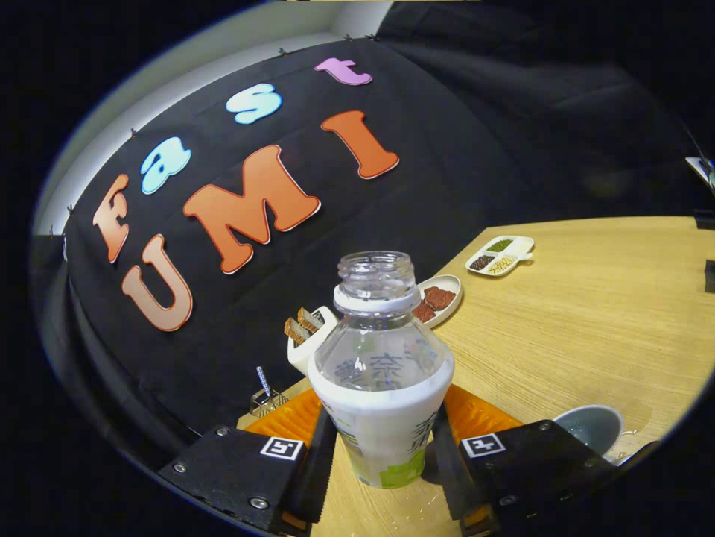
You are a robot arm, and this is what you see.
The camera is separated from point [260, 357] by 64.1 cm.
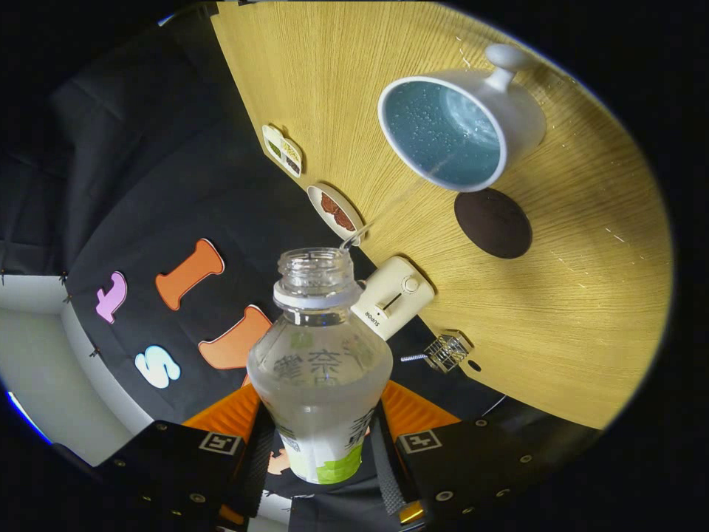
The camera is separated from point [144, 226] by 68.8 cm.
